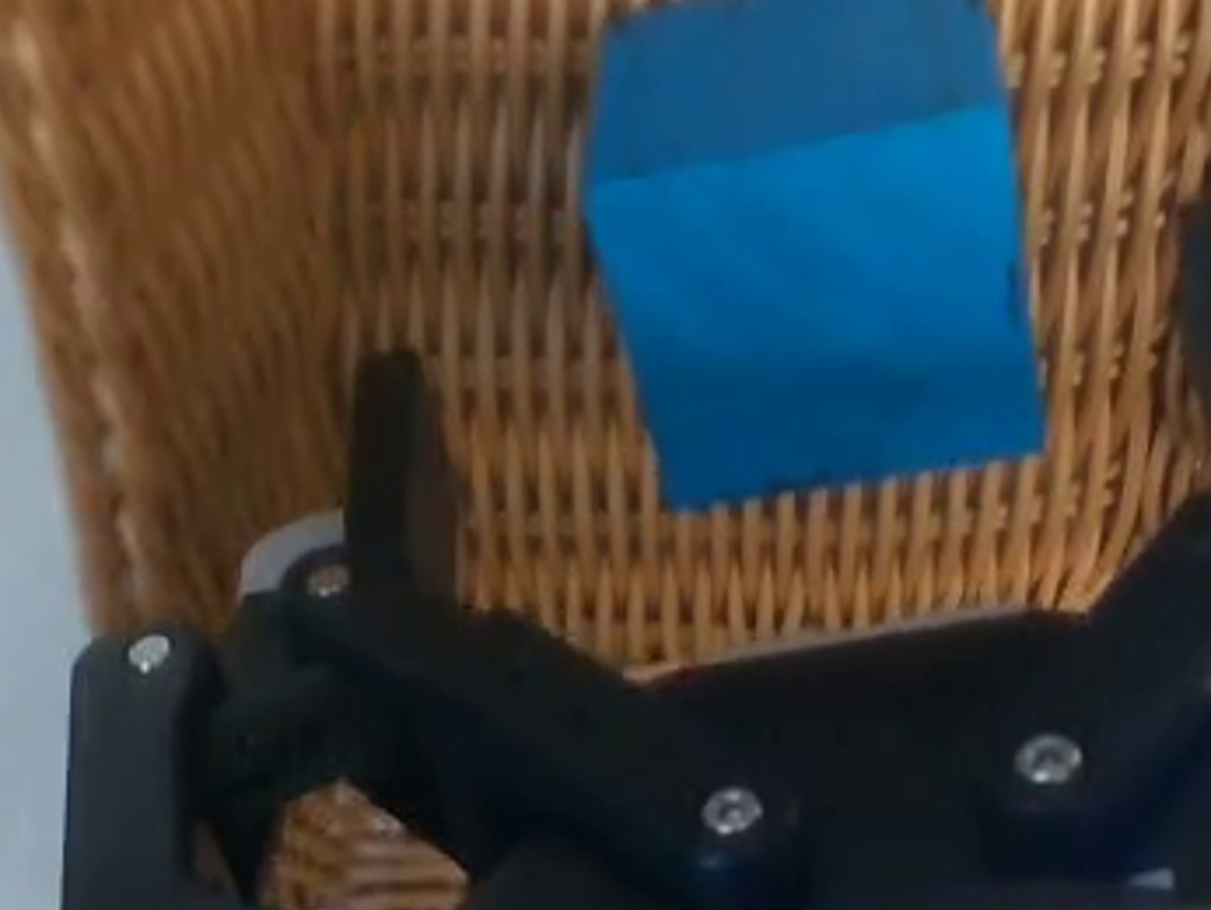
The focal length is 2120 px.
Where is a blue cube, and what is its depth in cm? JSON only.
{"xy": [799, 159], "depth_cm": 24.3}
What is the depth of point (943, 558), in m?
0.345
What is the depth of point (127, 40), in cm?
26.0
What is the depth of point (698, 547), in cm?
34.9
